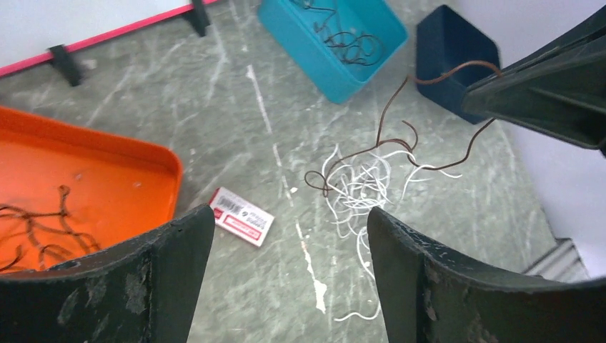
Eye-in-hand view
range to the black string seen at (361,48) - 52.2 centimeters
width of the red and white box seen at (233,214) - 3.8 centimeters
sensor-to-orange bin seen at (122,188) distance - 29.9 centimeters
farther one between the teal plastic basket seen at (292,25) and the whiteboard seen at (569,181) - the whiteboard
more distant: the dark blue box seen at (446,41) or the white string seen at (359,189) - the dark blue box
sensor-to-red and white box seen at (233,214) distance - 33.0 centimeters
